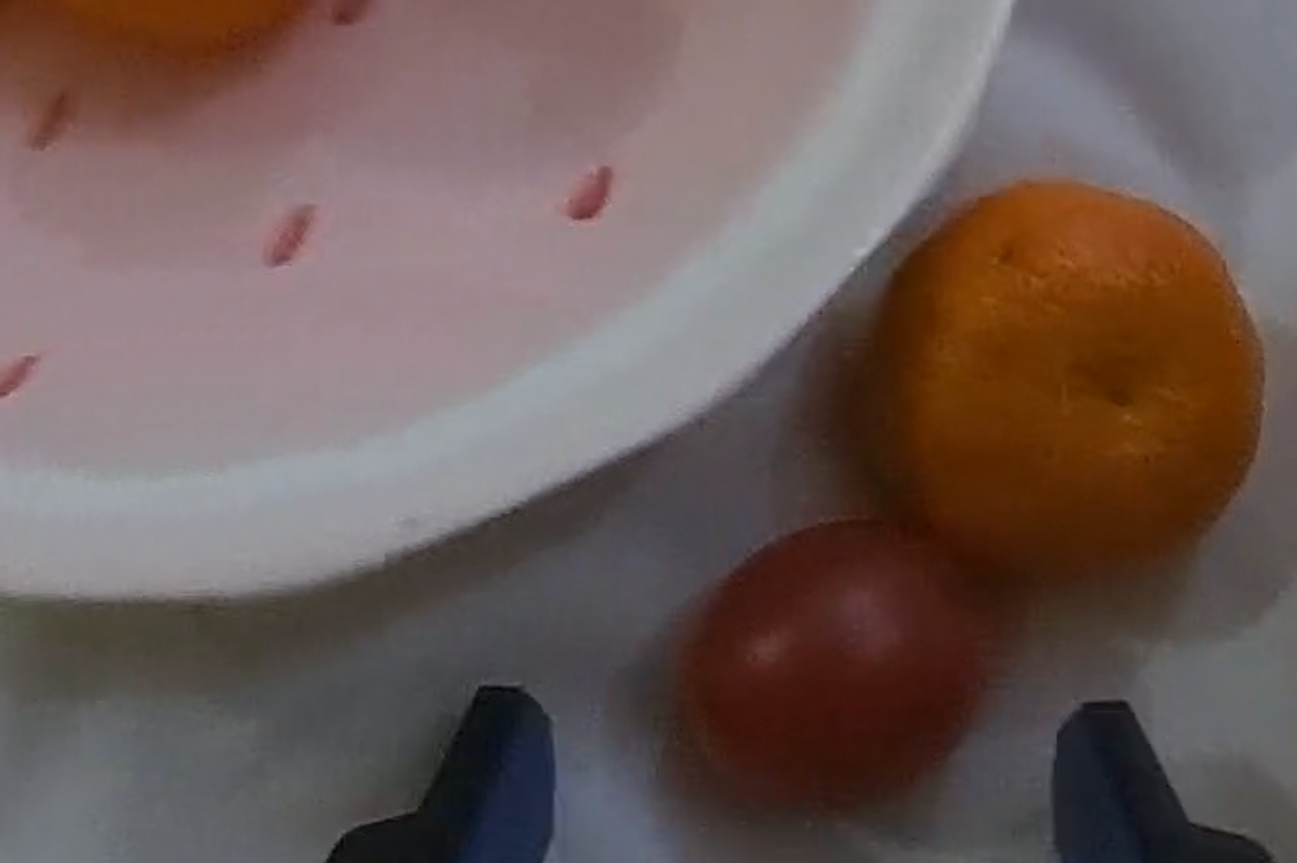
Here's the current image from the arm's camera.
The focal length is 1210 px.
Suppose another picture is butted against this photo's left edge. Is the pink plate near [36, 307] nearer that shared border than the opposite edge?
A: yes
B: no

A

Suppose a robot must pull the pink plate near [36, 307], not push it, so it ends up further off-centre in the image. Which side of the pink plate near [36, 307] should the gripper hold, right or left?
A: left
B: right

A

